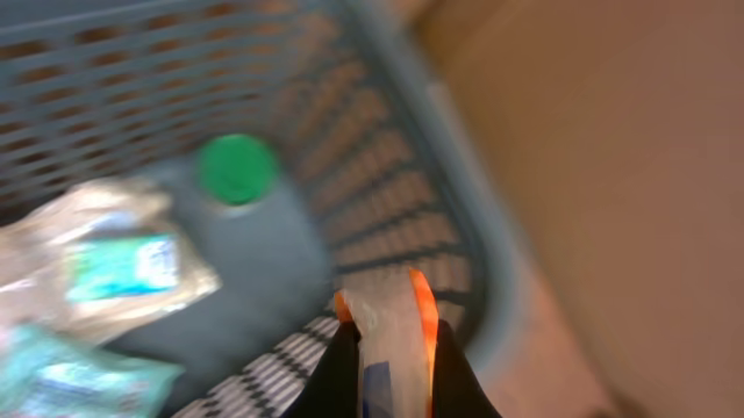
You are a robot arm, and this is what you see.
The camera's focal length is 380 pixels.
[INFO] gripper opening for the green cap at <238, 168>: 7.0 cm.
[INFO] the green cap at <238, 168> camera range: 35.6 cm.
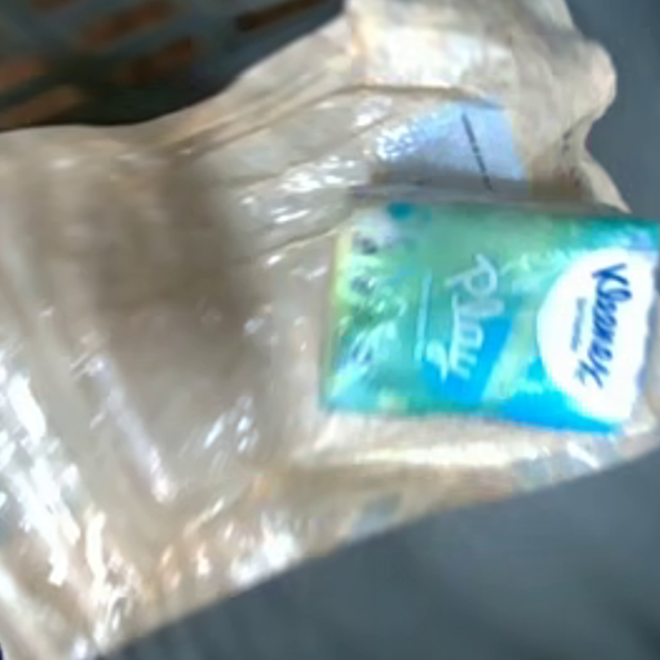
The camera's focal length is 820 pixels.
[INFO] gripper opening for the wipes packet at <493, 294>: 4.9 cm.
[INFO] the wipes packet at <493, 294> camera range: 18.5 cm.
